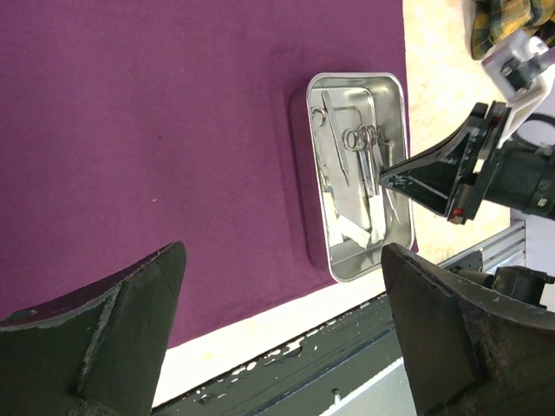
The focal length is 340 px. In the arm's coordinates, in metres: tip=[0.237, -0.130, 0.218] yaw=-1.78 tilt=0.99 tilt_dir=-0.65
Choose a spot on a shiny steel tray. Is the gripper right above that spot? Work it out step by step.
Shiny steel tray: at (349, 224)
Where the gripper would land: (169, 227)
Offset right in the picture ≈ 0.235 m
Offset up in the picture ≈ -0.006 m
Picture right, in the arm's axes = (cos(yaw), sin(yaw)) = (cos(-1.78), sin(-1.78)) = (-0.208, -0.978)
Picture up, in the arm's axes = (-sin(yaw), cos(yaw)) = (0.978, -0.208)
Move = offset right × picture right + offset up × picture up = 0.235 × (-0.208, -0.978) + (-0.006) × (0.978, -0.208) = (-0.055, -0.229) m
New position = tip + move = (0.237, -0.130) + (-0.055, -0.229) = (0.182, -0.359) m
Distance to move = √((-0.055)² + (-0.229)²) = 0.236 m
Lined up (within 0.02 m)? 0.236 ≥ 0.02, so no
